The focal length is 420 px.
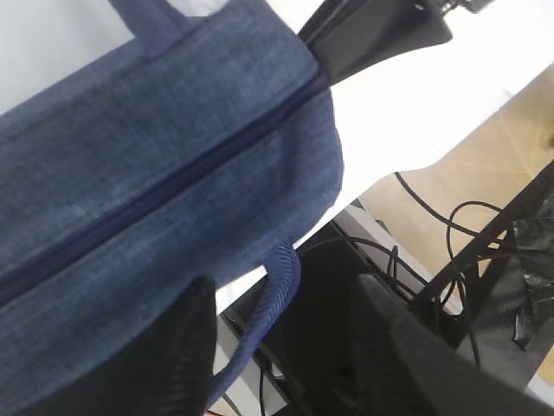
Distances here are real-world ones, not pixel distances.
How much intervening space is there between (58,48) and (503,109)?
131.4 cm

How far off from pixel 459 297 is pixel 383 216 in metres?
0.734

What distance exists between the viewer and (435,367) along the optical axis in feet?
0.246

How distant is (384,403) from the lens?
91 millimetres

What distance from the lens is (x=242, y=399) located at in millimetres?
781

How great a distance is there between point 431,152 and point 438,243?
3.251 ft

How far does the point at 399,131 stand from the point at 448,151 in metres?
0.058

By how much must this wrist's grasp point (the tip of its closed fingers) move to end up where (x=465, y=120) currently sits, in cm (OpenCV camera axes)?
(17.7, -10.2, 28.9)

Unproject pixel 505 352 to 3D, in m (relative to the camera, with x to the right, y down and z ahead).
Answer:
(0.249, 0.173, 0.471)

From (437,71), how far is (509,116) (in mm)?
1082

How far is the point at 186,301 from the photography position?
10.1cm

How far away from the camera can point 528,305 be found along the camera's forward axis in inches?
18.52

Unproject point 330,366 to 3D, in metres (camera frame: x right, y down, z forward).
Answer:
(0.076, 0.245, 0.612)

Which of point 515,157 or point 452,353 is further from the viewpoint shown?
point 515,157

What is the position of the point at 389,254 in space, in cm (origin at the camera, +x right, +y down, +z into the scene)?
(19.7, 10.5, 74.8)

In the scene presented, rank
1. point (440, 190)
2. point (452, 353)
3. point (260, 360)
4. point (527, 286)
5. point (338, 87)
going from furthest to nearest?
point (440, 190)
point (260, 360)
point (527, 286)
point (338, 87)
point (452, 353)

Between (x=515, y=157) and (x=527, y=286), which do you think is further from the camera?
(x=515, y=157)

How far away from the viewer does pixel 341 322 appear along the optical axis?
0.632 metres

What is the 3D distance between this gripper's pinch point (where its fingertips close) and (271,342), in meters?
0.607

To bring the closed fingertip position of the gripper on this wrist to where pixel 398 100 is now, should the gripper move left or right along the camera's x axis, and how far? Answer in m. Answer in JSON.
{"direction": "right", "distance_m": 0.107}

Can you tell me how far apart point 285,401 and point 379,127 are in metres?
0.503

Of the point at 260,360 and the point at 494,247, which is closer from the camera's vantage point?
the point at 494,247

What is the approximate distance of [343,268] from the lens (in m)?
0.701

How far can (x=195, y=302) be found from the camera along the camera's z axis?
9.9 centimetres

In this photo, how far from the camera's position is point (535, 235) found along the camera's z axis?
1.401 ft

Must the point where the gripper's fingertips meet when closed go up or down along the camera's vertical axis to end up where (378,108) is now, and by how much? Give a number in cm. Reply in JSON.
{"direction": "up", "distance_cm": 10.8}

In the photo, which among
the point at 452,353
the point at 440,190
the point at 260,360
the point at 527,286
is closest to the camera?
the point at 452,353
